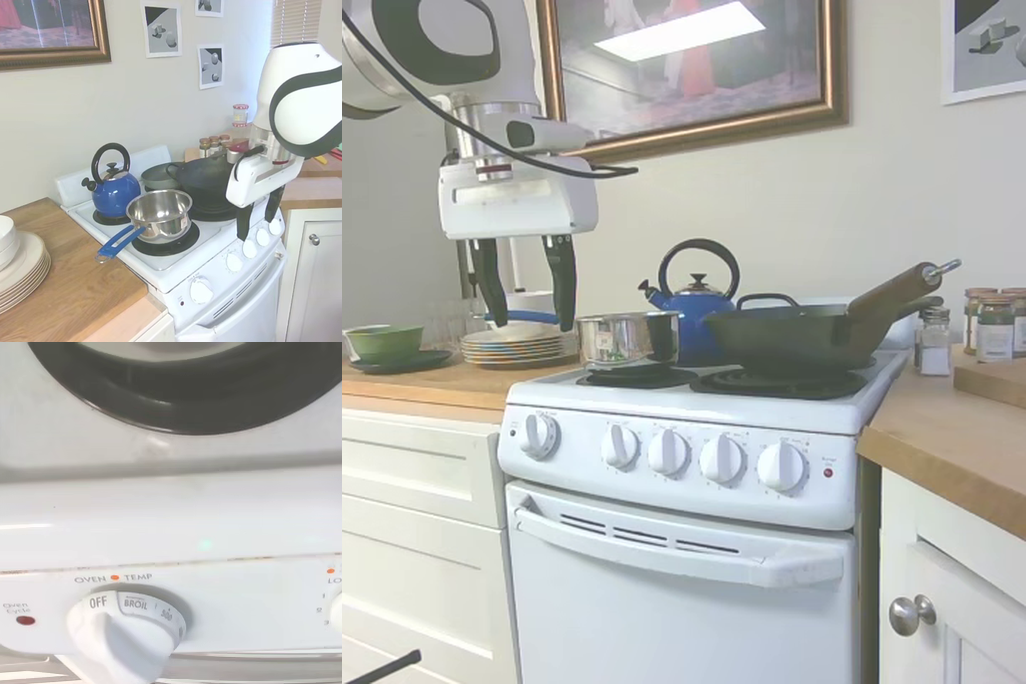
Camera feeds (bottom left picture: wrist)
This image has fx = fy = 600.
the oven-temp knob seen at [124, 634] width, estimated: 5 centimeters.
